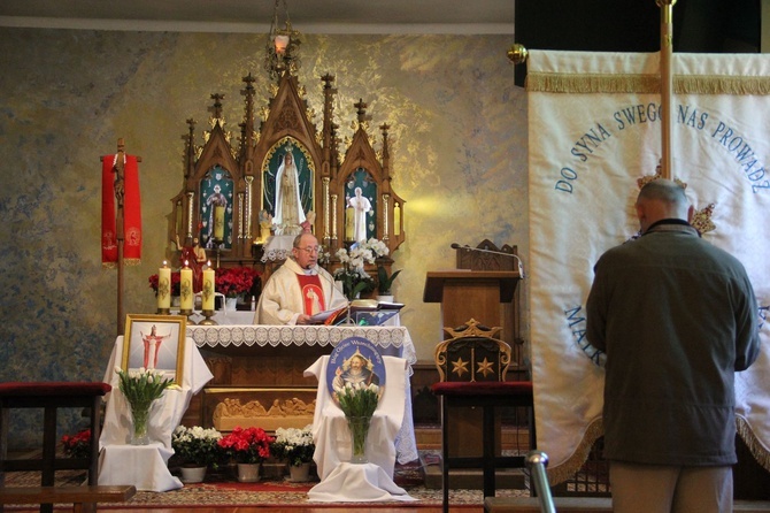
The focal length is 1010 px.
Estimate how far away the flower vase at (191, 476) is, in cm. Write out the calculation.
Edge pixels: (180, 474), (206, 474)
True size ~ 18.9 cm
Apparent size = 206 - 180 = 26 px
Depth = focal length * true size / apparent size = 1010 * 18.9 / 26 = 734.2 cm
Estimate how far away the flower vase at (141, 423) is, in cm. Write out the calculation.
Edge pixels: (140, 407), (139, 446)
True size ~ 27.6 cm
Apparent size = sqrt((140 - 139)**2 + (446 - 407)**2) = 39 px
Depth = focal length * true size / apparent size = 1010 * 27.6 / 39 = 714.8 cm
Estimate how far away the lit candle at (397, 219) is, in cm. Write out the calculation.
Edge pixels: (397, 203), (397, 236)
True size ~ 36.6 cm
Apparent size = 236 - 203 = 33 px
Depth = focal length * true size / apparent size = 1010 * 36.6 / 33 = 1120.2 cm
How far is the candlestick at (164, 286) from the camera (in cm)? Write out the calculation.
Edge pixels: (163, 260), (163, 313)
True size ~ 42.0 cm
Apparent size = 313 - 260 = 53 px
Depth = focal length * true size / apparent size = 1010 * 42.0 / 53 = 800.4 cm
